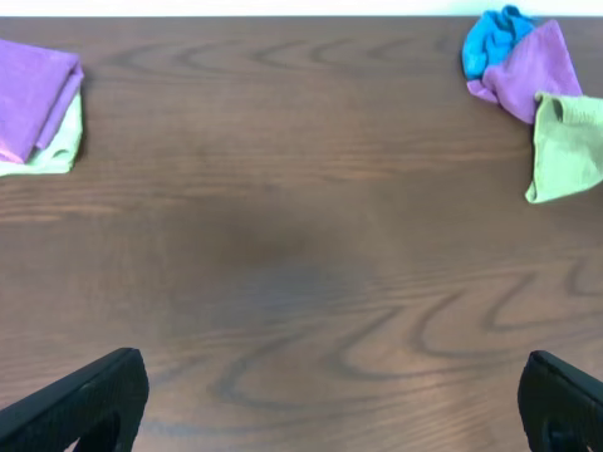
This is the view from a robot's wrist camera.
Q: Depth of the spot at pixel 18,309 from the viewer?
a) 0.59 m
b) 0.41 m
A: b
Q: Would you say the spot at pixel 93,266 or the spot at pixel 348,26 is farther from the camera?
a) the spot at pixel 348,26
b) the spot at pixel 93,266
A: a
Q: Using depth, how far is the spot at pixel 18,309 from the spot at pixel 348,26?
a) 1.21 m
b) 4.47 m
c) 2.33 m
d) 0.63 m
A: d
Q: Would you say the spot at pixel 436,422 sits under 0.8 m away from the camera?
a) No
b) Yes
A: b
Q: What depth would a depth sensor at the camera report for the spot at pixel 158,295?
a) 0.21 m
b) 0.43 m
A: b
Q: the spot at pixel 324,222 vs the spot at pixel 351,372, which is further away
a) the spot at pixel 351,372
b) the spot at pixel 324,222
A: b
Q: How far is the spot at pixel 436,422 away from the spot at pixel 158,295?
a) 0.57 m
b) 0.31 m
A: b
